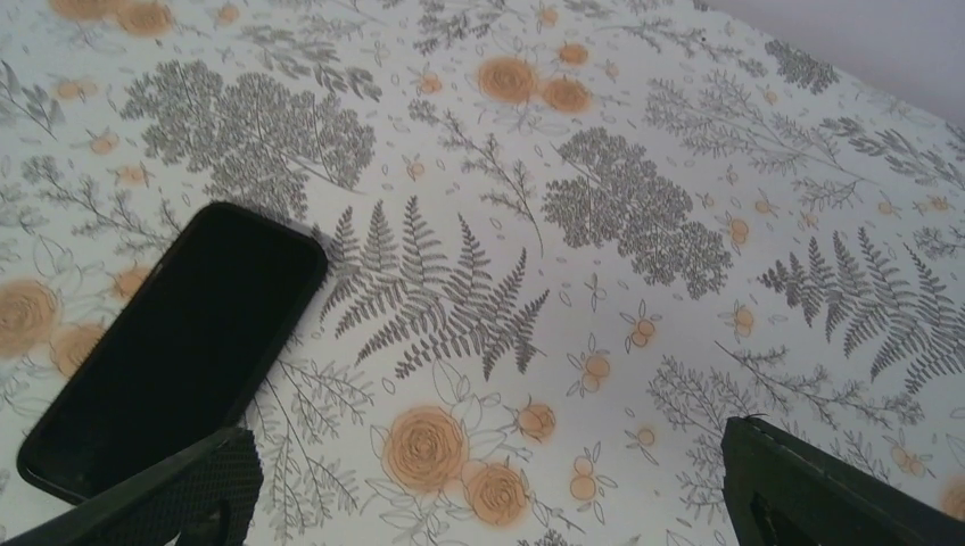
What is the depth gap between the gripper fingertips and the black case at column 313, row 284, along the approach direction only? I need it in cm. 15.5
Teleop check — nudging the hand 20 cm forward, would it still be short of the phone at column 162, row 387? no
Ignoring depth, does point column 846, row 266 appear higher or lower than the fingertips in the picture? higher
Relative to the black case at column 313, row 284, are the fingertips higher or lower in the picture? lower
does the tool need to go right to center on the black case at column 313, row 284 no
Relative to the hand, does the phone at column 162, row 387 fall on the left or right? left
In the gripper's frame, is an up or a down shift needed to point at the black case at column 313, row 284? down
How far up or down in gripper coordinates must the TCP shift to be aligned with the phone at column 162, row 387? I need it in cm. down: 7.3
